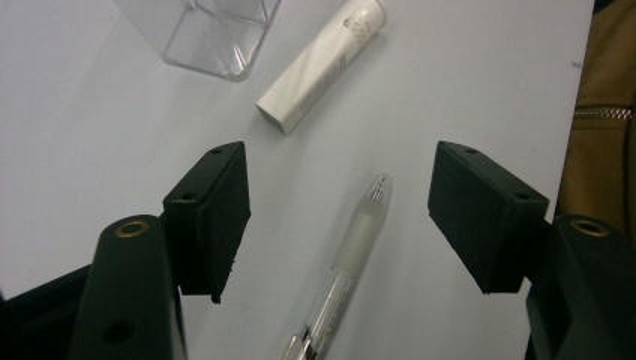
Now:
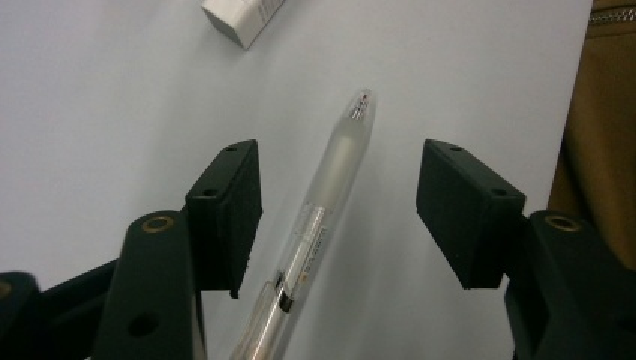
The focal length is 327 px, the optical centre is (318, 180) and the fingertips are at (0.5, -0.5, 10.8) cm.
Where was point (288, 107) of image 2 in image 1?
[319, 184]
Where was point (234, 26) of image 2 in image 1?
[279, 119]
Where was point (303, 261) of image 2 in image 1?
[327, 319]
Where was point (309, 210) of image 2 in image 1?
[334, 274]
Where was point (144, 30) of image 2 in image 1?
[205, 115]
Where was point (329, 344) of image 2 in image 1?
out of view
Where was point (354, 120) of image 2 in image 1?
[374, 200]
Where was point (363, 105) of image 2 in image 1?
[382, 188]
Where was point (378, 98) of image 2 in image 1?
[395, 181]
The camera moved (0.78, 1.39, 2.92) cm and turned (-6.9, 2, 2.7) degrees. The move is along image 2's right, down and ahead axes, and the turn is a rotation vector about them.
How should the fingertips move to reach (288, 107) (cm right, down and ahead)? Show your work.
Match in image 1: (319, 184)
Lens distortion: small
With the camera's turn undone = (319, 184) rotated by (6.9, -2, -2.7) degrees = (307, 145)
Disparity in y = 145 - 107 = 38 px
Pixels from centre = 145 - 180 = -35 px
Depth = (focal length · move down - pixels from centre · move ahead) / disparity = (327 · 1.39 - (-35) · 2.92) / 38 = (454.53 - (-102.2)) / 38 = 556.73 / 38 = 14.7 cm
Right of the camera = (x - centre x) · depth / focal length = (288 - 318) · 14.7 / 327 = -1.3 cm
Down from the camera = (y - centre y) · depth / focal length = (107 - 180) · 14.7 / 327 = -3.3 cm
Offset = (right, down, depth) - fingertips = (-1.3, -3.3, 14.7) - (0.5, -0.5, 10.8) = (-1.8, -2.8, 3.9) cm
Would the fingertips close on that exact spot? no
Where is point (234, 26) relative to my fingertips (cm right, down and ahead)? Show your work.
Match in image 1: (279, 119)
Lens distortion: small
With the camera's turn undone = (279, 119) rotated by (6.9, -2, -2.7) degrees = (262, 79)
Disparity in y = 79 - 26 = 53 px
Pixels from centre = 79 - 180 = -101 px
Depth = (focal length · move down - pixels from centre · move ahead) / disparity = (327 · 1.39 - (-101) · 2.92) / 53 = (454.53 - (-294.92)) / 53 = 749.45 / 53 = 14.1 cm
Right of the camera = (x - centre x) · depth / focal length = (234 - 318) · 14.1 / 327 = -3.6 cm
Down from the camera = (y - centre y) · depth / focal length = (26 - 180) · 14.1 / 327 = -6.6 cm
Offset = (right, down, depth) - fingertips = (-3.6, -6.6, 14.1) - (0.5, -0.5, 10.8) = (-4.1, -6.1, 3.3) cm
Would the fingertips close on that exact spot? no
